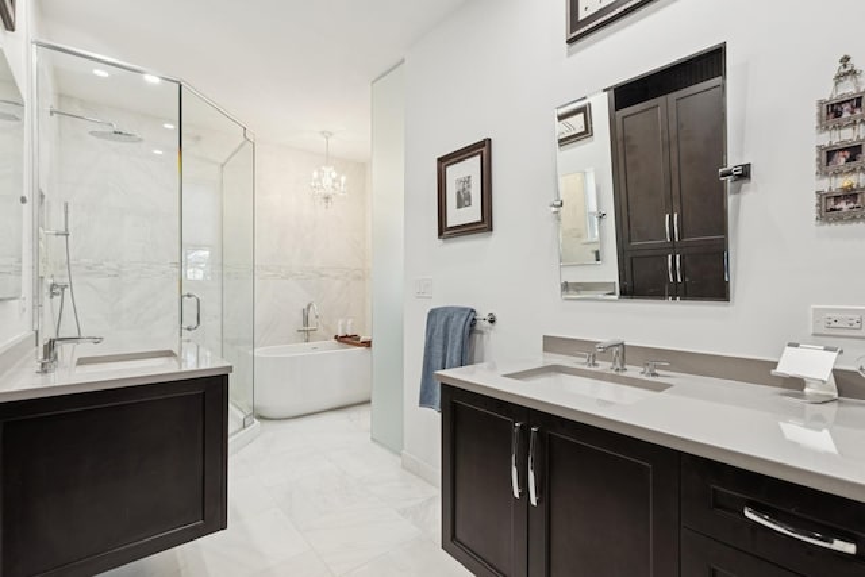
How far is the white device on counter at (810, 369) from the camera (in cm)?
111.0
